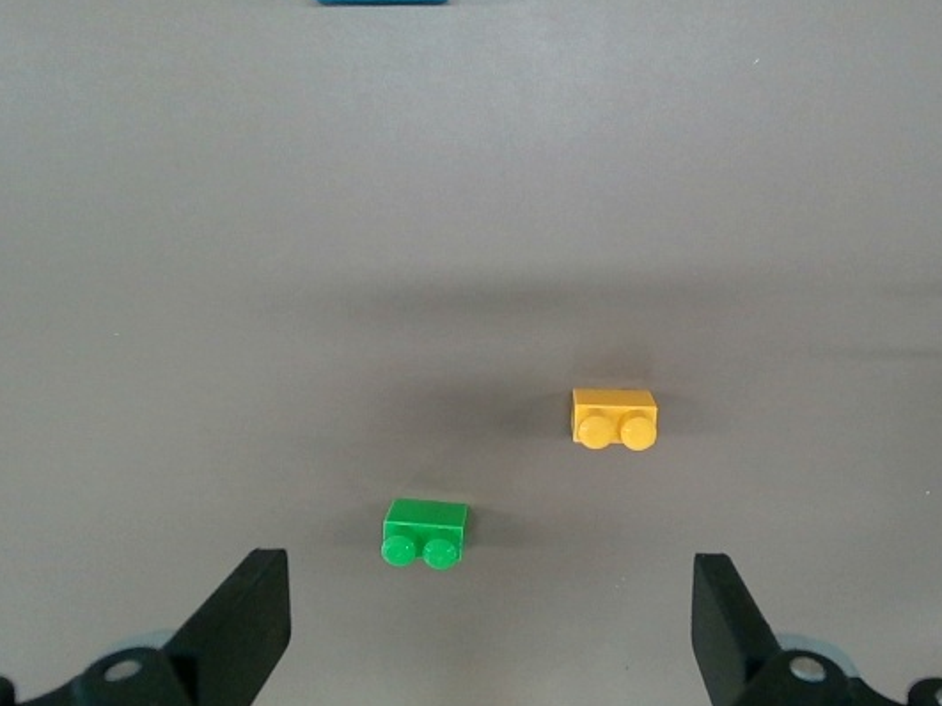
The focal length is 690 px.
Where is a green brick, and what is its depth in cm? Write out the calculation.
Pixel: (428, 533)
Opposite edges: (382, 531), (465, 537)
Apparent span = √((465 − 382)² + (537 − 531)²) = 83 px
Actual span ≈ 6.6 cm
Depth = focal length × actual span / apparent span = 690 × 6.6 / 83 = 54.9 cm
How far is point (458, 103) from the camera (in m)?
0.504
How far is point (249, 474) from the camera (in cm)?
57.0
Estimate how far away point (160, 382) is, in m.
0.551
